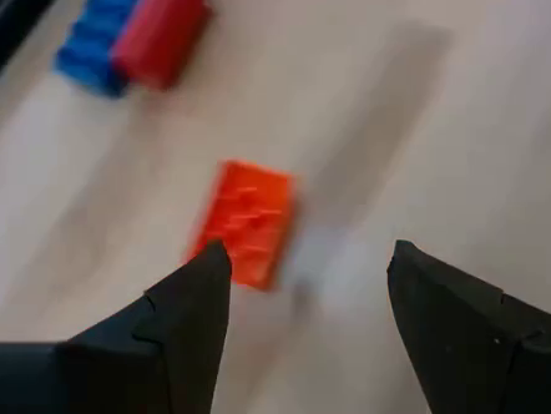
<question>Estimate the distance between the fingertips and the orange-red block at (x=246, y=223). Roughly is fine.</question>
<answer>5 centimeters</answer>
